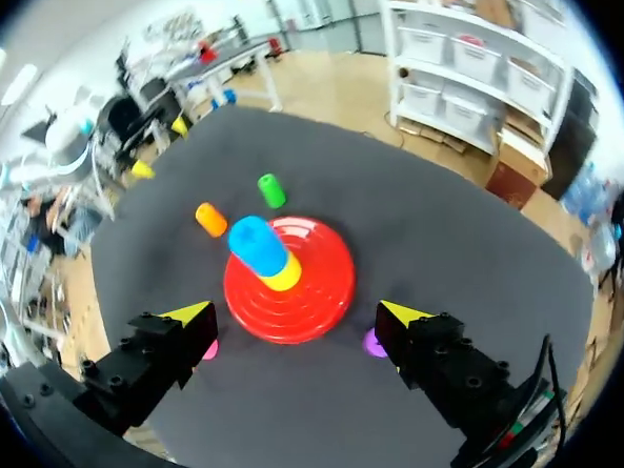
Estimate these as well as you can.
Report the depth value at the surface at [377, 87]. 187cm
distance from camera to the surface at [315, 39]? 279cm
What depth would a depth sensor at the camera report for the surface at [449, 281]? 24cm
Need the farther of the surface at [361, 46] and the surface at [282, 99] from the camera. the surface at [361, 46]
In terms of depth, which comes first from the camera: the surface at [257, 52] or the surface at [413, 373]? the surface at [413, 373]
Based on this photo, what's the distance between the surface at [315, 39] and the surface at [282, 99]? 213cm
